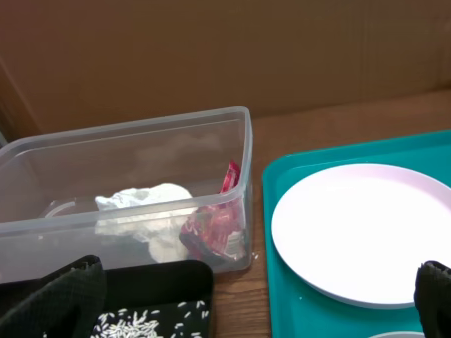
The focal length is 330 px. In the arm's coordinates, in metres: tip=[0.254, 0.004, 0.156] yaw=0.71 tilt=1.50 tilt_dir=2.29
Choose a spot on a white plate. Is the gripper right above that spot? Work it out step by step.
White plate: at (371, 218)
Spot straight below the gripper: below the image
Error right in the image ~ 0.092 m
Error up in the image ~ 0.191 m
Image right, in the arm's axes = (cos(yaw), sin(yaw)) = (cos(0.71), sin(0.71)) = (0.758, 0.652)
Image up, in the arm's axes = (-sin(yaw), cos(yaw)) = (-0.652, 0.758)
Move = error right * image right + error up * image up = 0.092 * (0.758, 0.652) + 0.191 * (-0.652, 0.758) = (-0.055, 0.205) m
Target = tip + move = (0.254, 0.004) + (-0.055, 0.205) = (0.199, 0.209) m
Length of the move = sqrt((-0.055)**2 + 0.205**2) = 0.212 m
Lined up (within 0.02 m)? 0.212 >= 0.02, so no
